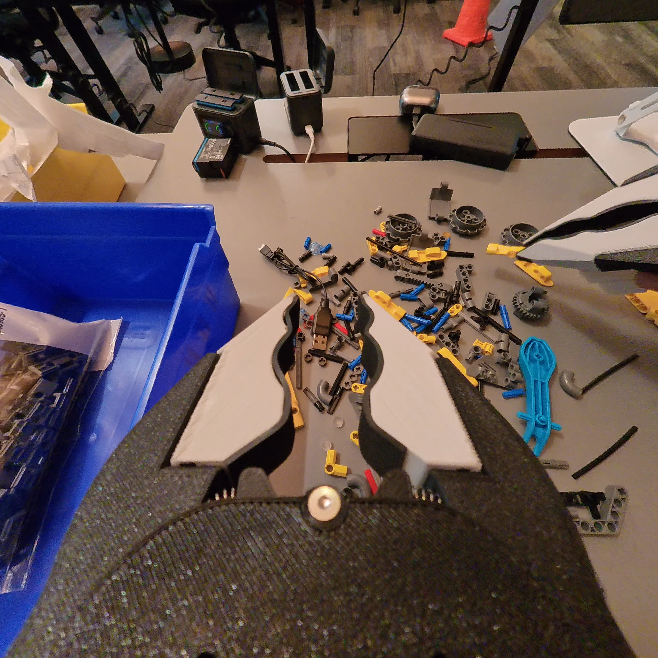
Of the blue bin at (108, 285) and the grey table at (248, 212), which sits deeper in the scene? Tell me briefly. Looks like the grey table.
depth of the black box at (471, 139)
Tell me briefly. Depth: 35.1 centimetres.
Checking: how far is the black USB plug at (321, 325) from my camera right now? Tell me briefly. Depth: 24.5 centimetres.
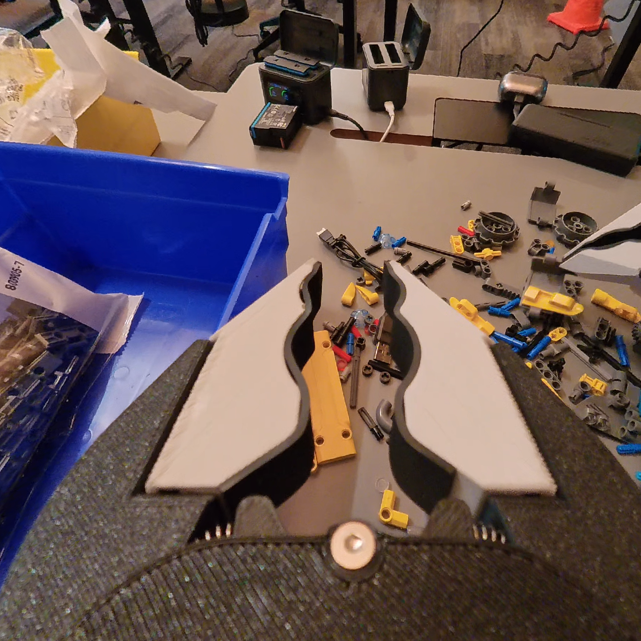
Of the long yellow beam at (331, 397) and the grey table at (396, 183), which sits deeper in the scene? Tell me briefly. Looks like the grey table.
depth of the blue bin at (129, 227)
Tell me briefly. Depth: 28.6 centimetres.
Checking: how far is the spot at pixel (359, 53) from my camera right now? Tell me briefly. Depth: 221.8 centimetres.
